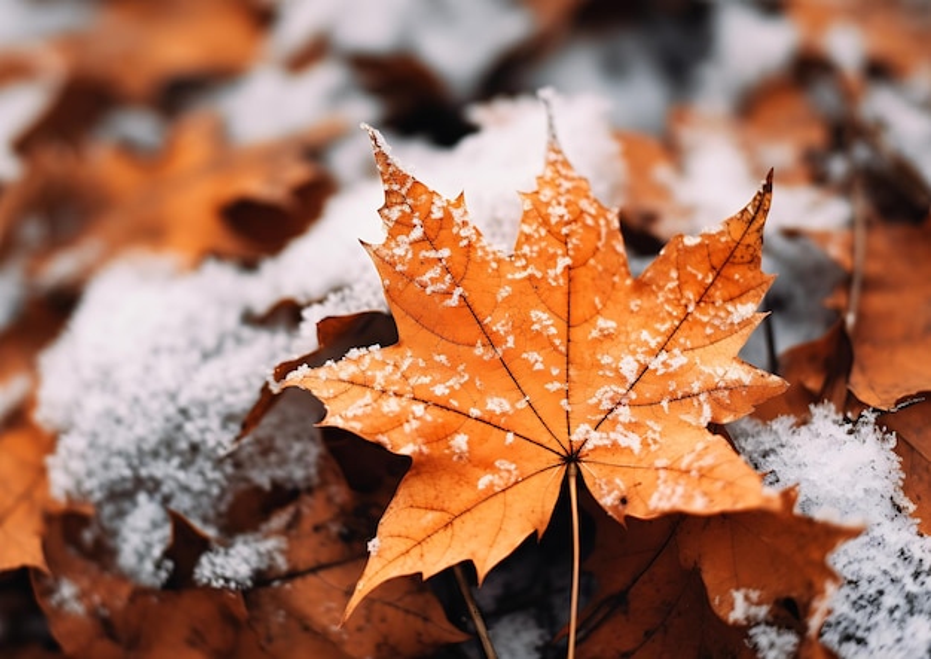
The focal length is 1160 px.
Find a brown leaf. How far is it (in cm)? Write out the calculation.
Location: (549, 372)
Opposite edges: (326, 421), (759, 314)
Size in the image = √((759 − 326)² + (421 − 314)²) = 446 px
True size ≈ 8.5 cm
Depth = focal length × true size ÷ size in the image = 1160 × 8.5 ÷ 446 = 22.1 cm
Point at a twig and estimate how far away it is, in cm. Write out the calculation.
Location: (857, 259)
Opposite edges: (851, 335), (860, 179)
Size in the image = √((860 − 851)² + (335 − 179)²) = 156 px
True size ≈ 3.7 cm
Depth = focal length × true size ÷ size in the image = 1160 × 3.7 ÷ 156 = 27.5 cm
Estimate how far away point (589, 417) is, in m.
0.219
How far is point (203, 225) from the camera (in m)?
0.316
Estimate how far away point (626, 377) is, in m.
0.221
